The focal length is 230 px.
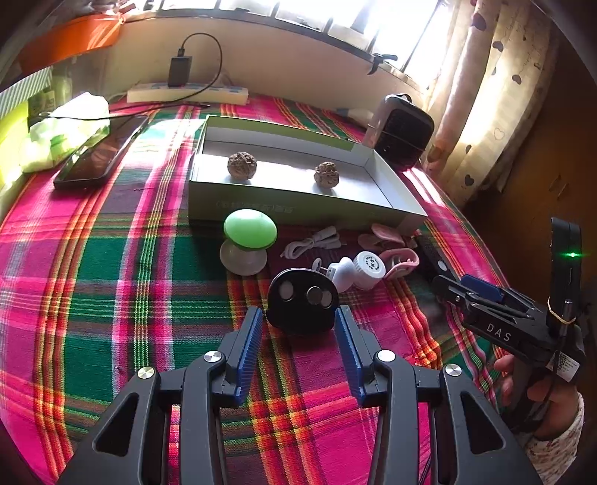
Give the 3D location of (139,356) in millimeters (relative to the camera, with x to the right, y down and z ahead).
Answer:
(-86, 56, 94)

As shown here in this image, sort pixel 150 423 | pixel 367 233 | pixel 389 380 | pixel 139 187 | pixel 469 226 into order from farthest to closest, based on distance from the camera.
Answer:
pixel 469 226
pixel 367 233
pixel 139 187
pixel 389 380
pixel 150 423

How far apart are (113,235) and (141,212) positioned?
3.1cm

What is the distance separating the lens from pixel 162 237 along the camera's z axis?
0.476ft

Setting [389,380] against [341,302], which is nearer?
[389,380]

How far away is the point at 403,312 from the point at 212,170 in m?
0.22

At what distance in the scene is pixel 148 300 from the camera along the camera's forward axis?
115mm

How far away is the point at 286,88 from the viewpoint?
18.99 inches

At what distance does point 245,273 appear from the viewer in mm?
150

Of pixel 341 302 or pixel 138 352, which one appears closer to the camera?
pixel 138 352

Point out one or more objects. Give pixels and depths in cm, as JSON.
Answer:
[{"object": "black disc", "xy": [303, 299], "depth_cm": 13.2}]

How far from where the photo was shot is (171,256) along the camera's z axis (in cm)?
13.9

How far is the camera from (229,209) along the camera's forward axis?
0.16 metres

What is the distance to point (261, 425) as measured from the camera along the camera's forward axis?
0.10 m

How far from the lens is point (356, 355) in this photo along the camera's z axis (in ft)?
0.26

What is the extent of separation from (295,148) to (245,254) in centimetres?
19.6

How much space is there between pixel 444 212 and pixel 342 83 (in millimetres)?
435

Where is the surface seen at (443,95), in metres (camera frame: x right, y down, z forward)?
(0.398, -0.433, 0.422)
